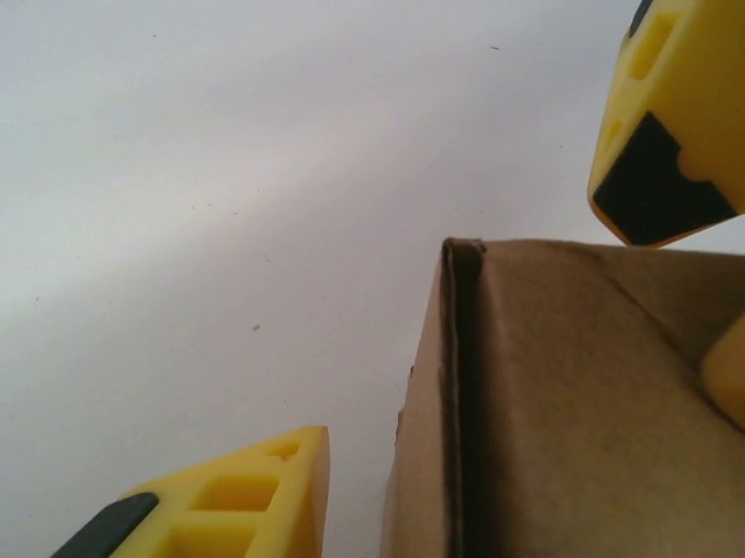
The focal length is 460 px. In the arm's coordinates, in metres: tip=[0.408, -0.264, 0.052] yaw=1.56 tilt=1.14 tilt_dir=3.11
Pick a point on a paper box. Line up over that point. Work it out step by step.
Paper box: at (582, 407)
Going straight down, the gripper lands at: (372, 497)
Error right in the picture ≈ 0.026 m
Error up in the picture ≈ -0.007 m (measured parallel to the ground, though from here the point appears above the landing spot)
Picture right, in the arm's axes = (cos(yaw), sin(yaw)) = (cos(1.56), sin(1.56)) = (0.011, 1.000)
Picture up, in the arm's axes = (-sin(yaw), cos(yaw)) = (-1.000, 0.011)
Move = error right × picture right + error up × picture up = 0.026 × (0.011, 1.000) + (-0.007) × (-1.000, 0.011) = (0.007, 0.026) m
New position = tip + move = (0.408, -0.264) + (0.007, 0.026) = (0.415, -0.238) m
Distance to move = √(0.007² + 0.026²) = 0.027 m
Lined up to begin with (within 0.02 m)? 0.027 ≥ 0.02, so no
